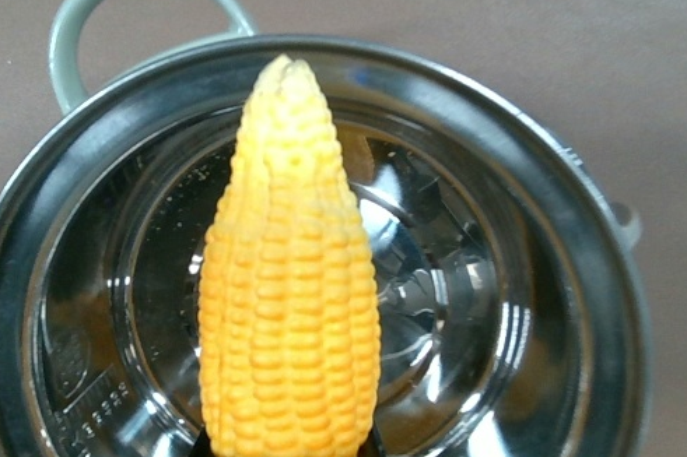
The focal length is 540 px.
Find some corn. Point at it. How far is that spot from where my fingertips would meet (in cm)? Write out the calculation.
Where the fingertips would meet: pixel (293, 429), depth ≈ 16.4 cm
Corn: pixel (287, 301), depth ≈ 11.6 cm
Ahead = object depth − fingertip depth = 11.6 − 16.4 = -4.8 cm
Right of the fingertips ≈ 0.2 cm
Down from the fingertips ≈ -4.5 cm
Distance = √(ahead² + right² + down²) = √((-4.8)² + 0.2² + (-4.5)²) = 6.6 cm
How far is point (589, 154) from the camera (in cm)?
29.0
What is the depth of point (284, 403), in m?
0.12
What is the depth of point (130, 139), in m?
0.16
